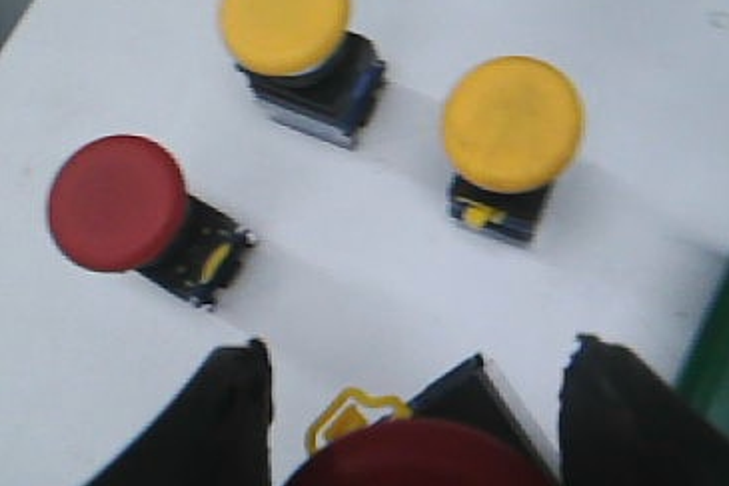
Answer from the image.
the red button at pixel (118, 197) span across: 3.8 cm
